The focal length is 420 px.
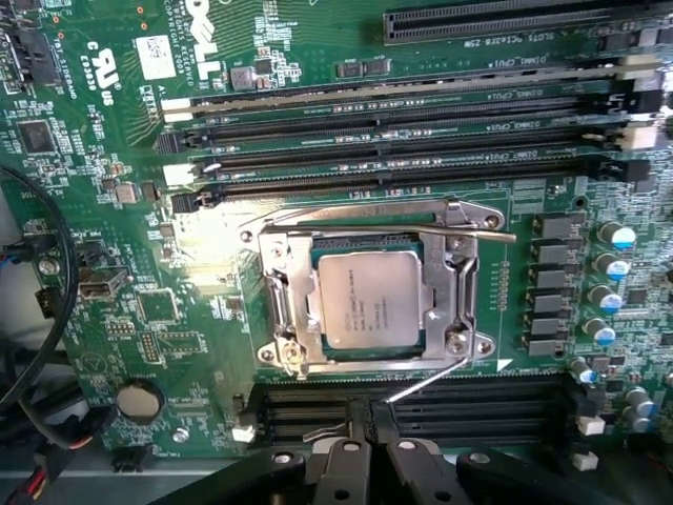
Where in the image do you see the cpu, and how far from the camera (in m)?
(367, 302), 0.165 m

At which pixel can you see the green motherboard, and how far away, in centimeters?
(136, 209), 16.5 centimeters

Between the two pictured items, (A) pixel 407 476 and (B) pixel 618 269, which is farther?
(B) pixel 618 269

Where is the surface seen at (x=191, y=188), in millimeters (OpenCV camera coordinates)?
(-55, -26, 156)

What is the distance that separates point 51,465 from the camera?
180 millimetres

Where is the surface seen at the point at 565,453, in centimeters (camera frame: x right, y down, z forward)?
(10.2, 8.7, 18.2)

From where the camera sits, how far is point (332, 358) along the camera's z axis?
0.181 metres

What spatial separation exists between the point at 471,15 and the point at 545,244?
0.274ft

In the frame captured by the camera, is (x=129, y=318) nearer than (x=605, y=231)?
No

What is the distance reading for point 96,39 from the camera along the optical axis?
14.2cm

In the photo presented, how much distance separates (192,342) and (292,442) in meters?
0.069

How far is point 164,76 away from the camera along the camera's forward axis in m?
0.145

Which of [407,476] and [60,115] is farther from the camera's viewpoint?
[60,115]

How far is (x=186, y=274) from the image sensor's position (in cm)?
17.5

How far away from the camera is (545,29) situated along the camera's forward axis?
133 millimetres

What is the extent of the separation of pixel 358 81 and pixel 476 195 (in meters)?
0.060

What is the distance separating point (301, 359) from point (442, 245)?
0.254 feet

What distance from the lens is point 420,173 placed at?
150mm

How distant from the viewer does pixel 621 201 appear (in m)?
0.152
